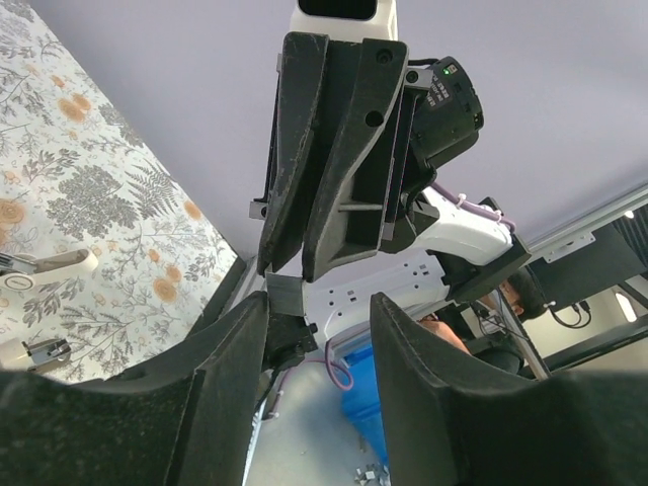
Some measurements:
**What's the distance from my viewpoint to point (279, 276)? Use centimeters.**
13.0 centimeters

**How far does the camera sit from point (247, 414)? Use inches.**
4.4 inches

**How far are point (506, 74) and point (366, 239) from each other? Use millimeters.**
640 millimeters

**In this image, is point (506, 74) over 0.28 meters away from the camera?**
yes

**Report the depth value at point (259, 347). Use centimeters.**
13.0 centimeters

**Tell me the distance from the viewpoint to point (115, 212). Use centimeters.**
54.7 centimeters

